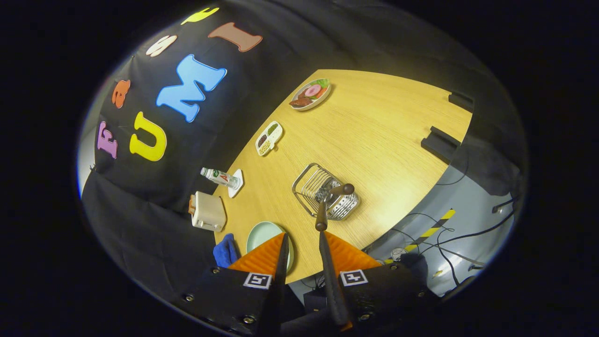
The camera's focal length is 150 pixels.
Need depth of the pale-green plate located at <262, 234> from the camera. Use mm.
418
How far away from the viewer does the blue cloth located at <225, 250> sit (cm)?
44.0
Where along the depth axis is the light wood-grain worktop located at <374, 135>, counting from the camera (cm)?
31.5
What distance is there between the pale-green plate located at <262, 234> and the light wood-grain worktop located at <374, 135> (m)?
0.432
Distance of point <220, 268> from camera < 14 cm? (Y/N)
Y
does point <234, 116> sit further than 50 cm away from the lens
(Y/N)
Y
